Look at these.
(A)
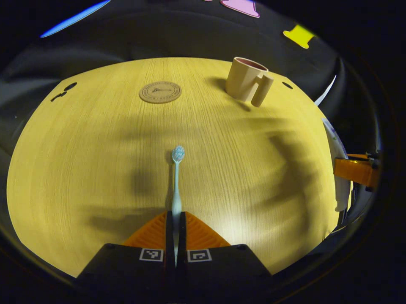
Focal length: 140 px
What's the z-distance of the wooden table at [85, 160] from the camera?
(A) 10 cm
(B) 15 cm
(B) 15 cm
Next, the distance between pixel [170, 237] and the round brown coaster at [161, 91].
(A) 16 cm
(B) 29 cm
(B) 29 cm
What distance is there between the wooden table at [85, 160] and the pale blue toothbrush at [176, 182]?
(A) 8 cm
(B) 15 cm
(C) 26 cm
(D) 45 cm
(B) 15 cm
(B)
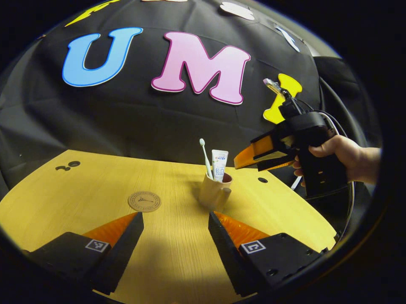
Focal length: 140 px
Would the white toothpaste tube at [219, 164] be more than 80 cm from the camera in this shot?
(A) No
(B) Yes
(A) No
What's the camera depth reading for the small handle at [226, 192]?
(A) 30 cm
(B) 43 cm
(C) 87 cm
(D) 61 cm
(A) 30 cm
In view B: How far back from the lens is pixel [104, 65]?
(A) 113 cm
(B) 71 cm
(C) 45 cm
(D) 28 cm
(D) 28 cm
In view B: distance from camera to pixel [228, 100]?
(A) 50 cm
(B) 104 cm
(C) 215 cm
(A) 50 cm
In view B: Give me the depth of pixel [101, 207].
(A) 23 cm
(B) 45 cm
(A) 23 cm
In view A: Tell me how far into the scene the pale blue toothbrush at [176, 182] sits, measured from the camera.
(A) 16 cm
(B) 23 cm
(A) 16 cm
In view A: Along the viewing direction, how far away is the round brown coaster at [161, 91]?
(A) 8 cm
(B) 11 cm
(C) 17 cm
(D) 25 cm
(D) 25 cm
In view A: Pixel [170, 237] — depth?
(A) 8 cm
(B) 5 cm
(A) 8 cm
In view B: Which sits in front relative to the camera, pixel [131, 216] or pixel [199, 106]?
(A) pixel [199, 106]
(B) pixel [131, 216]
(B) pixel [131, 216]
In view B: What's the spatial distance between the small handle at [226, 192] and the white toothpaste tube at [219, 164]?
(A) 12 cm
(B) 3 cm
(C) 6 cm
(A) 12 cm
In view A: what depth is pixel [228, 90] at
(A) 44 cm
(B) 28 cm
(B) 28 cm
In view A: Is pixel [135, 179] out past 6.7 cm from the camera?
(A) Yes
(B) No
(A) Yes
